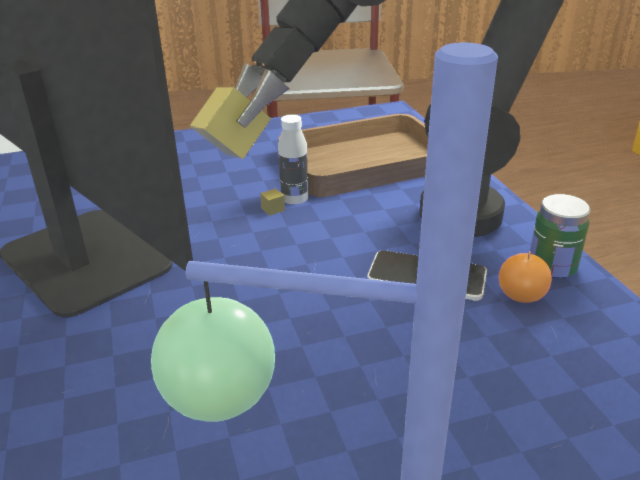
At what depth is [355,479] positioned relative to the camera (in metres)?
0.596

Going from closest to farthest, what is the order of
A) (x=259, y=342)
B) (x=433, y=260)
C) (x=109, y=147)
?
(x=433, y=260) → (x=259, y=342) → (x=109, y=147)

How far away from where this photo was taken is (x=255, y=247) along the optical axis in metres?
0.928

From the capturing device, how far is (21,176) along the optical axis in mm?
1131

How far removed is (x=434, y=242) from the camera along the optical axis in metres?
0.275

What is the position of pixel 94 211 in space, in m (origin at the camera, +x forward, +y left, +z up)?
(1.003, 0.351, 0.044)

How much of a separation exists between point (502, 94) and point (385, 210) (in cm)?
25.6

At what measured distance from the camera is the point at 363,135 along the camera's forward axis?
4.055 feet

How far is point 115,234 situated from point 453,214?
76.7 cm

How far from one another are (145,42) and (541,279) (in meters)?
0.523

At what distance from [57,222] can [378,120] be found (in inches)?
25.10

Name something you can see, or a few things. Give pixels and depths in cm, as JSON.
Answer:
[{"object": "monitor", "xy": [92, 146], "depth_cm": 71.3}, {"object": "tray", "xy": [364, 151], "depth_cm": 118.9}]

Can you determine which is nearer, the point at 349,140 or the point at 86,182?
the point at 86,182

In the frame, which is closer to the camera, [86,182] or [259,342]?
[259,342]

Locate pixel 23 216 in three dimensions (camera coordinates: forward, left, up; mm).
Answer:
(1013, 467, 37)

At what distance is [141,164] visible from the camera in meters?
0.636

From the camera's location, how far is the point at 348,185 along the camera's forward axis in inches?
41.60

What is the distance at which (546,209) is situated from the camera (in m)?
0.817
